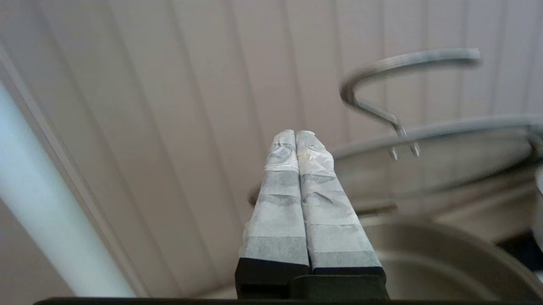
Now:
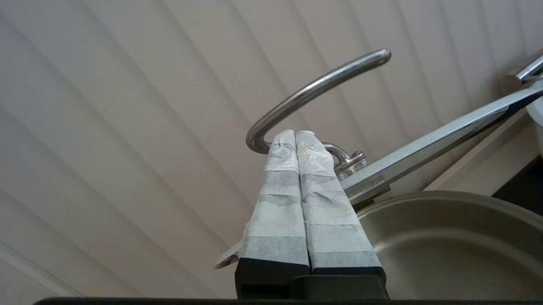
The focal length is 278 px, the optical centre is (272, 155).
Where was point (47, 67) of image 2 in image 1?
out of view
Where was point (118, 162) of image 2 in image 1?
[181, 91]
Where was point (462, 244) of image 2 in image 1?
[447, 279]
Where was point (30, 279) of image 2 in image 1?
[60, 162]
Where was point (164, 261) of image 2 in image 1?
[178, 196]
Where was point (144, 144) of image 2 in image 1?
[210, 84]
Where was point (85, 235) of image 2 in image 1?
[123, 143]
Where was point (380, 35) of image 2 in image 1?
[441, 75]
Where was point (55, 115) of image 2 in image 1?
[150, 26]
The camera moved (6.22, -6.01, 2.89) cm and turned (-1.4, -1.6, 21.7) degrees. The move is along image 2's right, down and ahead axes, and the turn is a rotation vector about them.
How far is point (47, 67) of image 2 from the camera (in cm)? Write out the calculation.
In image 1: out of view, so can't triangulate
Estimated depth ≈ 32.7 cm
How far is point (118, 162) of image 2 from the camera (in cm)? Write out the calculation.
In image 1: (181, 91)
Lens distortion: small
Without the rotation = (181, 91) rotated by (1.4, 1.6, -21.7) degrees = (171, 121)
Parallax in x = 171 − 118 = 53 px
Pixels from centre = 171 − 272 = -101 px
Depth = (focal length × move right − pixels from centre × move ahead) / parallax = (278 × 6.22 − (-101) × 2.89) / 53 = (1729.16 − (-291.89)) / 53 = 2021.05 / 53 = 38.1 cm
